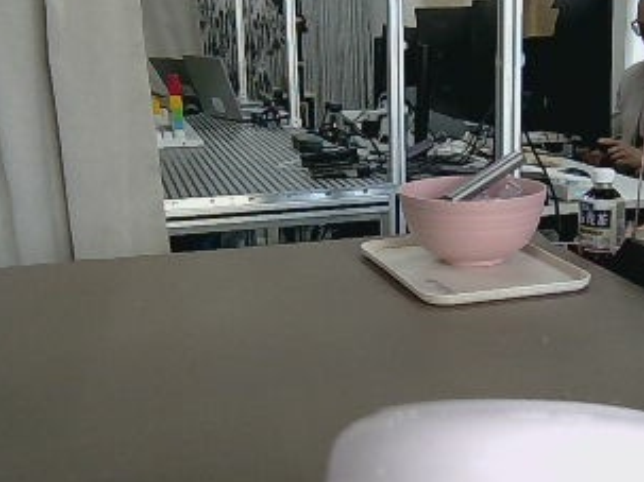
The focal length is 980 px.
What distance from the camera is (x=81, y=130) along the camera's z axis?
6.203ft

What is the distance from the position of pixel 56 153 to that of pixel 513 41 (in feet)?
3.021

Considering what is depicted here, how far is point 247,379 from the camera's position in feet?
3.001

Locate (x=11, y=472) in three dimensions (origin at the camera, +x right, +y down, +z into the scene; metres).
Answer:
(-0.227, 0.171, 0.746)

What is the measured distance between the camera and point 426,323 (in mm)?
1046

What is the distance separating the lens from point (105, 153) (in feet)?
6.279

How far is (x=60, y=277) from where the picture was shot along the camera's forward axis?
4.292 ft

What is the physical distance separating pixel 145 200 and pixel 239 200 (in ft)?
0.604

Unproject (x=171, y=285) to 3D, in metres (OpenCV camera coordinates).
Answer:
(-0.186, 0.056, 1.249)

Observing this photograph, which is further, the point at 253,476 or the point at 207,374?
the point at 207,374

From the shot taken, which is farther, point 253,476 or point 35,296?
point 35,296

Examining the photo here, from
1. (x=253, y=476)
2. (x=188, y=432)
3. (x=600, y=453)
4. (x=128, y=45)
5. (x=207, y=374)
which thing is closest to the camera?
(x=600, y=453)

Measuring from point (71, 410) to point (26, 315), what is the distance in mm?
319

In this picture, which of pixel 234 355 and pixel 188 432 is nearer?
pixel 188 432

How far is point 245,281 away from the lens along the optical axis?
4.122 ft

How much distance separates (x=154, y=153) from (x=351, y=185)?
42.6 centimetres

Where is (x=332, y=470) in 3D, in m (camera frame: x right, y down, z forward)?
(0.002, 0.034, 0.144)

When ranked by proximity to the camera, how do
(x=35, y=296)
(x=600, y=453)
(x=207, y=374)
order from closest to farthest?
(x=600, y=453)
(x=207, y=374)
(x=35, y=296)

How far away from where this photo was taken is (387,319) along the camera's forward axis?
3.508ft

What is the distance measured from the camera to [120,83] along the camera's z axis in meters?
1.905

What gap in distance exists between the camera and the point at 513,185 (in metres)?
1.341

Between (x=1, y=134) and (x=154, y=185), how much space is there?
28.7cm

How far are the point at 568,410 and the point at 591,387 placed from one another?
0.717 metres
